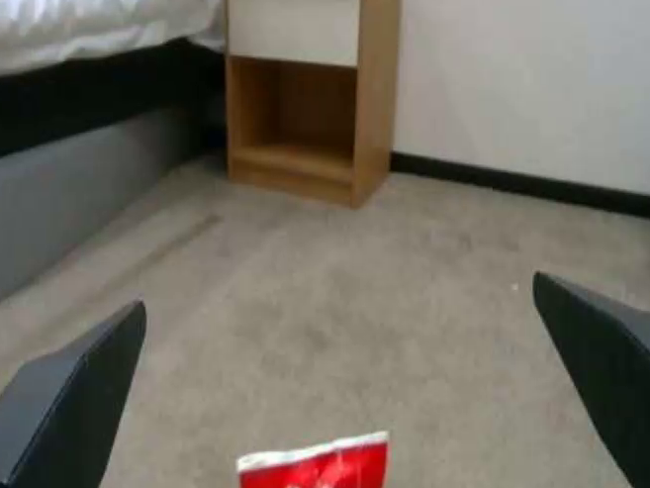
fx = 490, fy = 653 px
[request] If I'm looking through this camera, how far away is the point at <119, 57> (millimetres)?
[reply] around 1055 mm
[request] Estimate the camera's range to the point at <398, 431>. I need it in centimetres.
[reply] around 65.1 cm
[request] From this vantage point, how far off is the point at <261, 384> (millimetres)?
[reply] around 709 mm
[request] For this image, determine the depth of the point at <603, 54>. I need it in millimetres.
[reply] around 1253 mm
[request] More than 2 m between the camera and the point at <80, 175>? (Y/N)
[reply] N
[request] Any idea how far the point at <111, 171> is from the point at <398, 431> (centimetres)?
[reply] around 82.6 cm
